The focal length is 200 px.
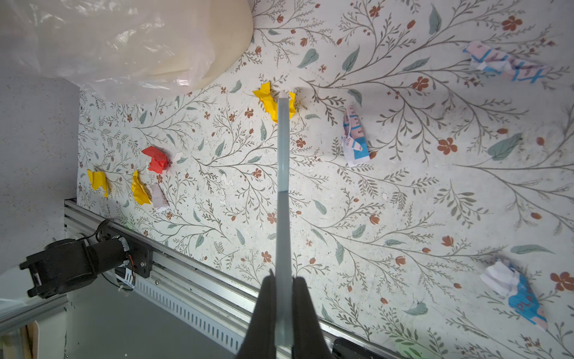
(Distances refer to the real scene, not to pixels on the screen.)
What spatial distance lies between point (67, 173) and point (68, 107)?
0.607 ft

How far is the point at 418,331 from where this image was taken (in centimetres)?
25.3

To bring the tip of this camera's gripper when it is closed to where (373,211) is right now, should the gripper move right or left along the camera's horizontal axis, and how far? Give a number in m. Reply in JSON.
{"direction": "right", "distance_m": 0.119}

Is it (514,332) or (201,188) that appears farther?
(201,188)

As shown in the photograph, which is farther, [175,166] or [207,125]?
[175,166]

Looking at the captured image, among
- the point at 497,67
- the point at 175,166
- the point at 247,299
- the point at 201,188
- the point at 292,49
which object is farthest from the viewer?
the point at 175,166

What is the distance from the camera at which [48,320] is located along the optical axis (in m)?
0.613

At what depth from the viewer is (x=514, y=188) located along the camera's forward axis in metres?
0.211

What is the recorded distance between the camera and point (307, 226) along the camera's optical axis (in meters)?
0.305

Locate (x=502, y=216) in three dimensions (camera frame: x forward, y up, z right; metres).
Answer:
(0.216, -0.042, 0.235)

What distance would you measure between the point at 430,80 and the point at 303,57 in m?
0.167

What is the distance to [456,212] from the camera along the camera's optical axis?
23.2 cm

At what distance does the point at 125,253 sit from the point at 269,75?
491 mm

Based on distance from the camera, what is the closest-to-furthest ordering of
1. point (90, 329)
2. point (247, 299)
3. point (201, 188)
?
point (247, 299) < point (201, 188) < point (90, 329)

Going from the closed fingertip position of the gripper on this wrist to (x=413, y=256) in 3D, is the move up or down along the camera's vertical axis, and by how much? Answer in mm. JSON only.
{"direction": "down", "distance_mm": 45}

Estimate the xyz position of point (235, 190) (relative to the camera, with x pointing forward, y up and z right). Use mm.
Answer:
(356, -25, -88)

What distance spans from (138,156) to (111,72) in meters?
0.311

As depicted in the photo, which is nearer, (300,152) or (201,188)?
(300,152)

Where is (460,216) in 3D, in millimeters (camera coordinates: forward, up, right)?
(231, -45, 202)

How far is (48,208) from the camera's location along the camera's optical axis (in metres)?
0.588

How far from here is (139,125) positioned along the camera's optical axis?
456 mm

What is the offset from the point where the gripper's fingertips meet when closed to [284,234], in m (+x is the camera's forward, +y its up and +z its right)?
(0.003, 0.024, 0.001)

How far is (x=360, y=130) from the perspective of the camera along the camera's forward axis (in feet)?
0.858

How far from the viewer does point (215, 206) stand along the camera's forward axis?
37.6 centimetres

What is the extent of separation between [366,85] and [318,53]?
83 millimetres

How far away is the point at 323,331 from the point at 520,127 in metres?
0.339

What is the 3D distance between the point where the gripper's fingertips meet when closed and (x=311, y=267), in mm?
230
